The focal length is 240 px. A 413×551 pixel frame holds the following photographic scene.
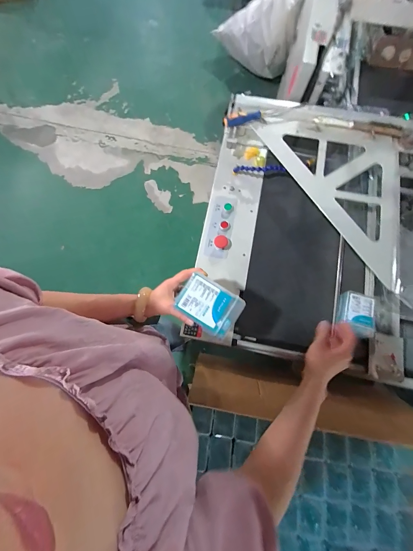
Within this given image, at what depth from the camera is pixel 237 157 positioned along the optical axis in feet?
2.56

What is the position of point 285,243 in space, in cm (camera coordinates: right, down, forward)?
(23.3, -9.3, 71.6)

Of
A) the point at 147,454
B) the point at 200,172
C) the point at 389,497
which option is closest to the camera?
the point at 147,454

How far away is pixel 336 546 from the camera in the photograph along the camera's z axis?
51.5cm

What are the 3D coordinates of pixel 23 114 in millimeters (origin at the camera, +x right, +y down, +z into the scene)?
(-1303, -1148, 1731)

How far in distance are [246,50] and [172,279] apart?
6.976 ft

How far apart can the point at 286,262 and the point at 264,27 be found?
169.8 cm

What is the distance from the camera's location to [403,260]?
1.22 meters

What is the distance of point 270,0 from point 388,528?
2319 mm

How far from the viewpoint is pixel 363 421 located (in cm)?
53.5

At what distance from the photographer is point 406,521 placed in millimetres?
568

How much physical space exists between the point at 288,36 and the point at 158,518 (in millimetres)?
2043

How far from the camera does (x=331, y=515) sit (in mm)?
548

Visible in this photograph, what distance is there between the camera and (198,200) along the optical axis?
5.039ft

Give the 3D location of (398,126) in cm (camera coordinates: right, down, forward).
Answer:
(55.1, -42.8, 69.8)

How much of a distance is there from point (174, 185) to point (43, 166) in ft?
3.02

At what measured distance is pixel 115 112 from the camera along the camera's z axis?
1.73 m

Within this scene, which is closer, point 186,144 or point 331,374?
point 331,374

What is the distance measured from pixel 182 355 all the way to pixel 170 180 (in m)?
1.09

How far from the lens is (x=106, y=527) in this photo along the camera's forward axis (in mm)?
173

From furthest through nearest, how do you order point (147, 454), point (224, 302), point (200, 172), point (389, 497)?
point (200, 172) → point (389, 497) → point (224, 302) → point (147, 454)

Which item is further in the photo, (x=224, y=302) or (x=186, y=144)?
(x=186, y=144)

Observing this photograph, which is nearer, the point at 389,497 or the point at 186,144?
the point at 389,497
